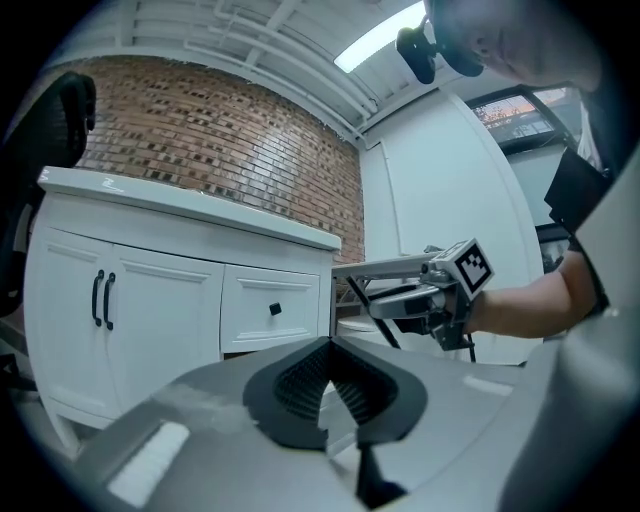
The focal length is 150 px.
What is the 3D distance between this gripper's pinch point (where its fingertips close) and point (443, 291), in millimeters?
170

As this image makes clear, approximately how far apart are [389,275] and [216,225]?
0.83m

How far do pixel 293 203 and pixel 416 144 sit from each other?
122.5cm

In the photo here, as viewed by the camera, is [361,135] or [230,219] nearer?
[230,219]

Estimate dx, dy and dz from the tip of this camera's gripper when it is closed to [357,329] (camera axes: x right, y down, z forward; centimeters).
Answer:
(18.0, 32.2, 62.3)

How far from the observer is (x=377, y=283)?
1129mm

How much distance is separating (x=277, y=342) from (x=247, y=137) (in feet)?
3.79

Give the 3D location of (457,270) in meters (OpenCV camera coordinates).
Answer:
(0.179, 0.017, 0.160)

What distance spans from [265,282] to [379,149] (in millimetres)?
1680

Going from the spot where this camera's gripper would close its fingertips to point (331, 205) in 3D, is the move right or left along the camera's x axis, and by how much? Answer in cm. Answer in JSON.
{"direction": "right", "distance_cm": 7.2}

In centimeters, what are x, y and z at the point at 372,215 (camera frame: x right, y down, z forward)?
(47.0, -38.7, 132.5)

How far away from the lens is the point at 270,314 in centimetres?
38.5

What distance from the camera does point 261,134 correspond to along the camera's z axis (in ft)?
2.74

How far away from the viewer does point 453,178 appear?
830 mm

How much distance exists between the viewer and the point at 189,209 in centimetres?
25.8

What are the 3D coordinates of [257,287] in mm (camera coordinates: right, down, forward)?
(-166, 78, 373)

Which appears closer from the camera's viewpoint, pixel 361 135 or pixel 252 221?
pixel 252 221

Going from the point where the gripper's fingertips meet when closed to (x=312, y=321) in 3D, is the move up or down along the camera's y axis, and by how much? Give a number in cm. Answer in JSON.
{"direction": "down", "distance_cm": 15.1}

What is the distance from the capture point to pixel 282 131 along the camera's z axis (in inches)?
36.81

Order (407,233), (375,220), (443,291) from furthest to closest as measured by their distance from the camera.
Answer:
(375,220)
(407,233)
(443,291)

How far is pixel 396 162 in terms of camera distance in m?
1.17

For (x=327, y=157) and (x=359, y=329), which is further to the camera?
(x=327, y=157)

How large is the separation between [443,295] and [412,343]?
0.57 meters

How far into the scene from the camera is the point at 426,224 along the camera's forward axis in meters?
0.98

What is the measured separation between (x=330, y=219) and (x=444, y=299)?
1.03 meters

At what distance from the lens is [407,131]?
3.577 feet

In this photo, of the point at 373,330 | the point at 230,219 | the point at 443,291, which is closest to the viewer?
the point at 443,291
